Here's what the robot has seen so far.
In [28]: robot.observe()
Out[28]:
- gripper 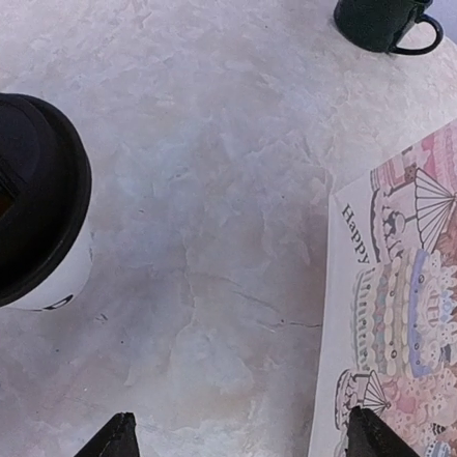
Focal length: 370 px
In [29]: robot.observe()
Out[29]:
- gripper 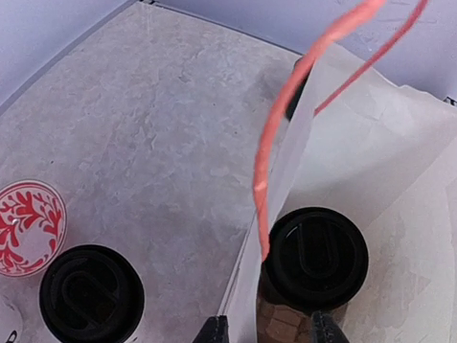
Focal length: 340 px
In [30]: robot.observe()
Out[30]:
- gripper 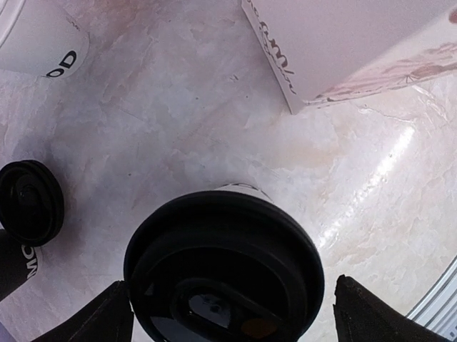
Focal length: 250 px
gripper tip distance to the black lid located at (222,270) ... 1.8 centimetres
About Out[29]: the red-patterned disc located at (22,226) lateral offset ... 29.2 centimetres to the left
